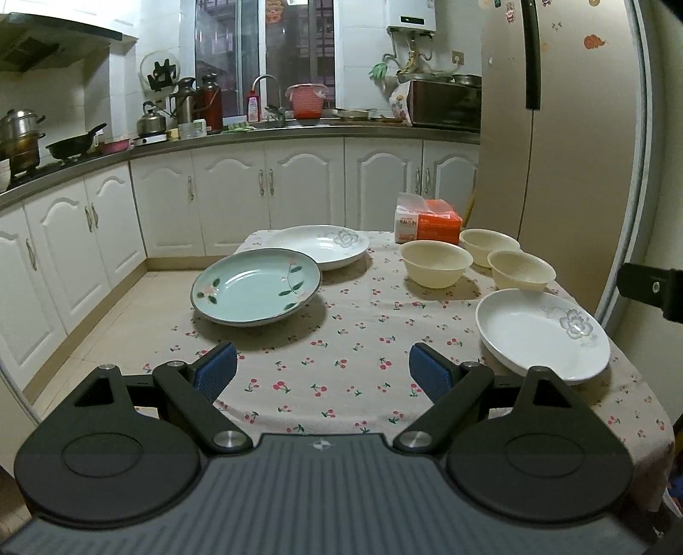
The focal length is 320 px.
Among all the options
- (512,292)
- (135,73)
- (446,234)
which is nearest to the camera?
(512,292)

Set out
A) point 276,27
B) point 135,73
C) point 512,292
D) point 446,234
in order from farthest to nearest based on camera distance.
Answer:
point 276,27 > point 135,73 > point 446,234 > point 512,292

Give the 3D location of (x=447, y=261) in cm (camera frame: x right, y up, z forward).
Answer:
(19.1, 1.6, 47.8)

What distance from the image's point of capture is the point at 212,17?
5.426 ft

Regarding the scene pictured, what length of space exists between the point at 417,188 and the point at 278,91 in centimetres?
117.6

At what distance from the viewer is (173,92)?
171.5cm

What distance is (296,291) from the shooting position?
39.2 cm

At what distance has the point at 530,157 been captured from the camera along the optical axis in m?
0.607

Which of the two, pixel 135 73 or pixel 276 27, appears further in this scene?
pixel 276 27

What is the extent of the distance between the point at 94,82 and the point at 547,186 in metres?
2.289

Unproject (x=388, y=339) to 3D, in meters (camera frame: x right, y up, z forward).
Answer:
(0.065, -0.071, 0.326)

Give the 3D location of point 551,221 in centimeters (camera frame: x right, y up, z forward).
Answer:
(47.4, 10.6, 54.3)

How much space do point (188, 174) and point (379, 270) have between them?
4.823ft

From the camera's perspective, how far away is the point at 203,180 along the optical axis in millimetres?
1586

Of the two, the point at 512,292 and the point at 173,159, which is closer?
the point at 512,292

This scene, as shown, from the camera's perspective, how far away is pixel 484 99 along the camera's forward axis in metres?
0.843

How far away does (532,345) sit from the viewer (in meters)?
0.293

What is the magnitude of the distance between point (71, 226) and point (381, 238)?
125.7cm

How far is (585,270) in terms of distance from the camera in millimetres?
422

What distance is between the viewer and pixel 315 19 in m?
1.682

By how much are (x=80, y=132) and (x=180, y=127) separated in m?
0.661

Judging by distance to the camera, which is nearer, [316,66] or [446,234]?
[446,234]

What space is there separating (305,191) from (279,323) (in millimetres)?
1319
